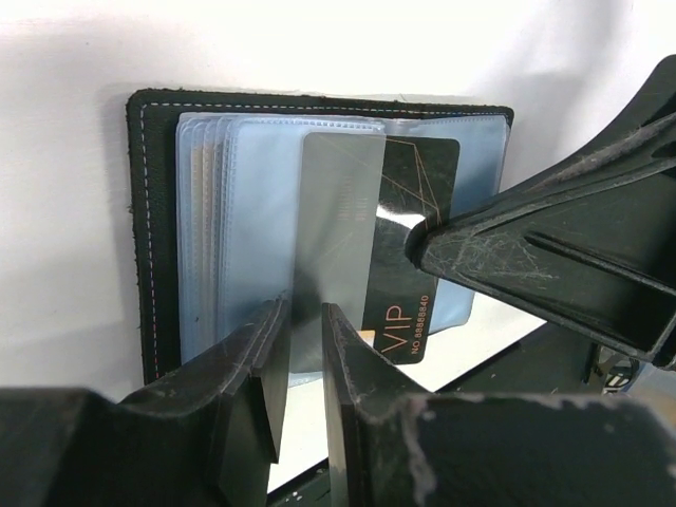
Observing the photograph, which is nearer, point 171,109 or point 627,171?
point 171,109

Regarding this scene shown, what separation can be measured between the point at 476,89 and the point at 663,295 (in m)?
0.102

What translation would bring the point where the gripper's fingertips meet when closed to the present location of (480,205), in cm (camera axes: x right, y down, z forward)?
(6.1, -3.5, 1.3)

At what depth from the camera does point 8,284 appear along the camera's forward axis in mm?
111

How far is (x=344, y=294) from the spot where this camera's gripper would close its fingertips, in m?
0.021

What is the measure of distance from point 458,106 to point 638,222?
7.6 centimetres

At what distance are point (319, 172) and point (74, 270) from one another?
0.243ft

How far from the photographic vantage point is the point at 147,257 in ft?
0.407

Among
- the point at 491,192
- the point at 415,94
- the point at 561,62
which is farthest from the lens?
the point at 561,62

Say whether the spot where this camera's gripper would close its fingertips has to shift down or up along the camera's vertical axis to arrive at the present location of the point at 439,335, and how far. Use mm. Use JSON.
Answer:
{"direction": "down", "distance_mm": 24}

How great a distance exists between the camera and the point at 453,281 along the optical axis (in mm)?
155

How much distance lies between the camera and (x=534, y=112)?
8.63 inches

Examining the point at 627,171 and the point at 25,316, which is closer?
the point at 25,316

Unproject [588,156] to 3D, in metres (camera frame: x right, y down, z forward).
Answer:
(0.084, -0.032, 0.157)

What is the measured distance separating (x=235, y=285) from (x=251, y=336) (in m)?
0.034

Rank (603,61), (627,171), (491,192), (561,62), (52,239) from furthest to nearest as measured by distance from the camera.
(603,61) → (561,62) → (491,192) → (627,171) → (52,239)

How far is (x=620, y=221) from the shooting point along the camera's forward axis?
5.78 inches

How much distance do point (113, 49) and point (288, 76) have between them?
0.050 meters

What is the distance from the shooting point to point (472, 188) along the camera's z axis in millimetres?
185

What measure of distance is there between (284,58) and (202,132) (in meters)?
0.038

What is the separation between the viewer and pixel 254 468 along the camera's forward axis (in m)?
0.091

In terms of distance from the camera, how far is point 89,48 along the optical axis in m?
0.105

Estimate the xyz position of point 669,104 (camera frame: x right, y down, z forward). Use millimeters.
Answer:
(111, -50, 158)

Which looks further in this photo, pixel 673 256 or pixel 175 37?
pixel 673 256

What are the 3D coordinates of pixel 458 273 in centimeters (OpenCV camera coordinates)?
(4.0, 0.7, 15.4)

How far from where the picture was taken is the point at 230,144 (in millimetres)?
121

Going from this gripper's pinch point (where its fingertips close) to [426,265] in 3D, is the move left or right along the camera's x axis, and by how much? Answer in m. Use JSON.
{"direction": "right", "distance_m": 0.041}
